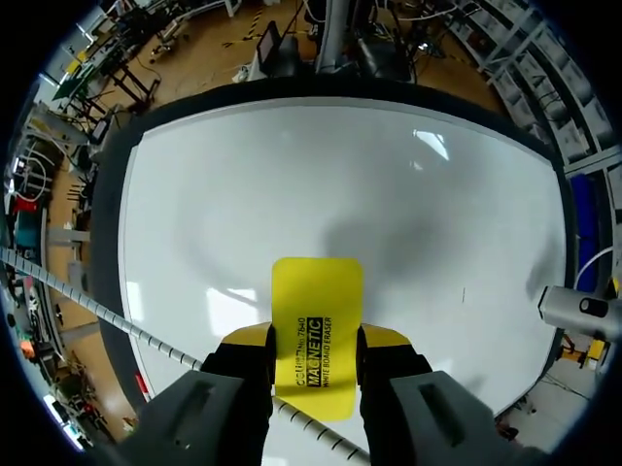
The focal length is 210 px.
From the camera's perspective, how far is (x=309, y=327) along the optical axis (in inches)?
3.69

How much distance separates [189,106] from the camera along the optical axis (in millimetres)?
205

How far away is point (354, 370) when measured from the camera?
0.088 m

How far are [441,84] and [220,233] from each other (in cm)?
177.8

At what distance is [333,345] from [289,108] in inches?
9.29

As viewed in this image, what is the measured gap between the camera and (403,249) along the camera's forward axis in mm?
193

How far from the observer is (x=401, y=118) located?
8.02 inches

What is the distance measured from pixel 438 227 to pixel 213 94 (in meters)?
0.335

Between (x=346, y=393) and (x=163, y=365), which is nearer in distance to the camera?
(x=346, y=393)

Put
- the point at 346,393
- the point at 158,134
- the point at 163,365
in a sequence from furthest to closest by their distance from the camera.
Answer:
1. the point at 158,134
2. the point at 163,365
3. the point at 346,393

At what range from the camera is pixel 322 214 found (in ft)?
0.638

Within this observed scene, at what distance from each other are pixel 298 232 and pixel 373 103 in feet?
0.598

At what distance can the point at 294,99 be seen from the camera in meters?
0.204

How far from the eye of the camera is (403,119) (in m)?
0.204

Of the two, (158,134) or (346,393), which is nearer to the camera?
(346,393)

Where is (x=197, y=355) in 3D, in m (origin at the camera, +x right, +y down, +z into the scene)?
(-0.139, 0.138, 0.181)

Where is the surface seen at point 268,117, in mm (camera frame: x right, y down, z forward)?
(-54, -138, 202)

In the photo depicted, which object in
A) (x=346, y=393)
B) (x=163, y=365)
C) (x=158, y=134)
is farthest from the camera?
(x=158, y=134)

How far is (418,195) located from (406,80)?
0.901 meters

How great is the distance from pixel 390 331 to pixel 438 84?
1759 mm

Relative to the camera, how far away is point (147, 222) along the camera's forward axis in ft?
0.628

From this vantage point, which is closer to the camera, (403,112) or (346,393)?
(346,393)

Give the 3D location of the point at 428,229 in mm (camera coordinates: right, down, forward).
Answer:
(119, -9, 195)
